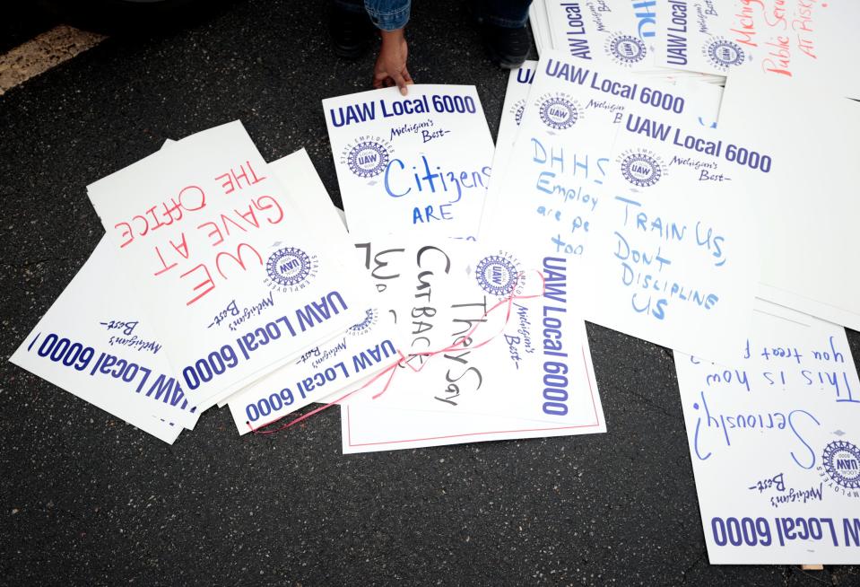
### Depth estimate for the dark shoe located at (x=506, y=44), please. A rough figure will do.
81 in or so.

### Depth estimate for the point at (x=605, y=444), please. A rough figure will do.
75 in or so.

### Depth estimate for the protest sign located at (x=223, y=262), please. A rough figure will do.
75 in or so.

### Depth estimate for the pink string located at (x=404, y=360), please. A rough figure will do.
74 in or so.

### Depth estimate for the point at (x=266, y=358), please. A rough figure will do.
73 in or so.

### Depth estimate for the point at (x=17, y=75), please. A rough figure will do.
79 in or so.

